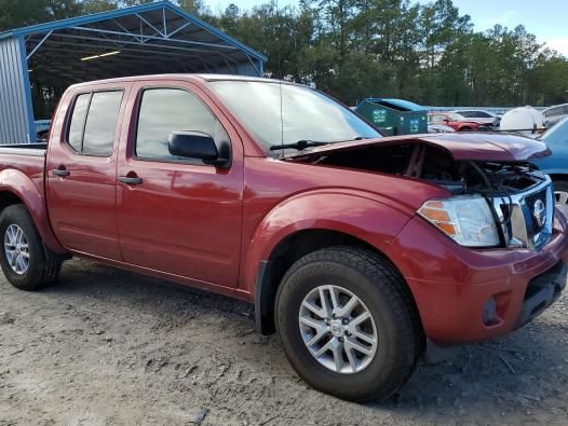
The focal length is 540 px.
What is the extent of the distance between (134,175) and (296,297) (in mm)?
1558

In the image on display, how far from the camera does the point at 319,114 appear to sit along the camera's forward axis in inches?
160

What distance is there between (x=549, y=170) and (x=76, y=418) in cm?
553

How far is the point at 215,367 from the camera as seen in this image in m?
3.35

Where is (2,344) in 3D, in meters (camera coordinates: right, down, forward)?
(-1.99, 0.93, 3.69)

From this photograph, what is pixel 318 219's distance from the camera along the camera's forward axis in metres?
2.88

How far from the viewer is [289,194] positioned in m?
3.05

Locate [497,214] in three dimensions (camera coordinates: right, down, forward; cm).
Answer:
(108, 1, 276)

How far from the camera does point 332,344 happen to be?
2899mm

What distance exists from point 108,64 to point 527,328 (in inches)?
923

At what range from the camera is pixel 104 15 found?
16.2 meters

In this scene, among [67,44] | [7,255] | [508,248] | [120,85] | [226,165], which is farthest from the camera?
[67,44]

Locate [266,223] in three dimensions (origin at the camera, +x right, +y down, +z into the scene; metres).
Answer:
(-0.10, 0.06, 3.10)

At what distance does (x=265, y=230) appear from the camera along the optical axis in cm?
309

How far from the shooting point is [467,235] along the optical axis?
8.69ft

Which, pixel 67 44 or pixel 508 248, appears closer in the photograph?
pixel 508 248

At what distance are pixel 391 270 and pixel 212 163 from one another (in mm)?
1291

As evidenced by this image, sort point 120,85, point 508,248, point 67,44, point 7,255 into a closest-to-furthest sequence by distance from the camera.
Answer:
point 508,248, point 120,85, point 7,255, point 67,44

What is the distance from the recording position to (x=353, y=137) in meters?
3.93

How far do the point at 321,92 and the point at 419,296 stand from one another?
7.91 feet

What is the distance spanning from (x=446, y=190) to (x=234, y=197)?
124 centimetres

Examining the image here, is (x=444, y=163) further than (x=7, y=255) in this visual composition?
No

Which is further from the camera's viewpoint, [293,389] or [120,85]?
[120,85]
